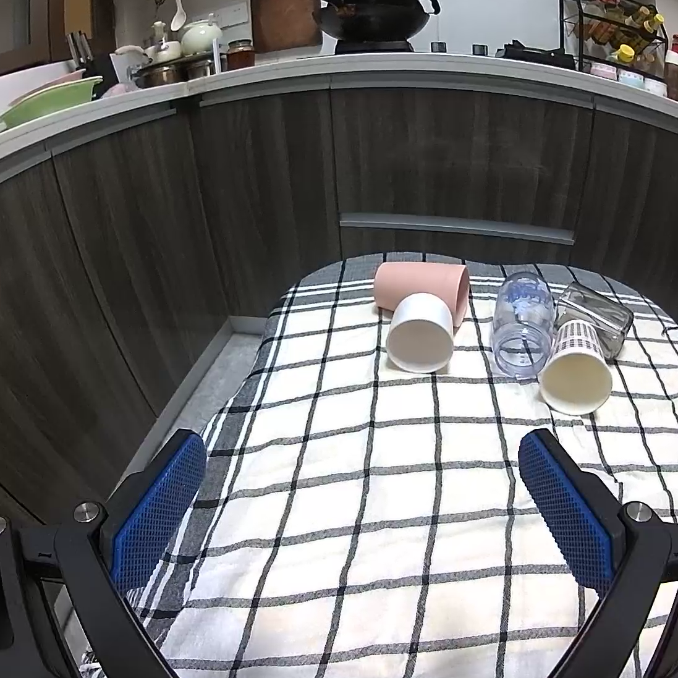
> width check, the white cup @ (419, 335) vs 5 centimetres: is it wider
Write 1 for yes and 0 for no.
1
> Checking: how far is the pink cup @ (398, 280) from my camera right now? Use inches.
About 17.5 inches.
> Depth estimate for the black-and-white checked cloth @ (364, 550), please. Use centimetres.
About 24.3 centimetres.
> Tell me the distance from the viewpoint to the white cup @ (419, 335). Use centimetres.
About 37.1 centimetres.
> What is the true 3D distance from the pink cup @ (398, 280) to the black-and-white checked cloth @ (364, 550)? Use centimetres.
About 29.9 centimetres.
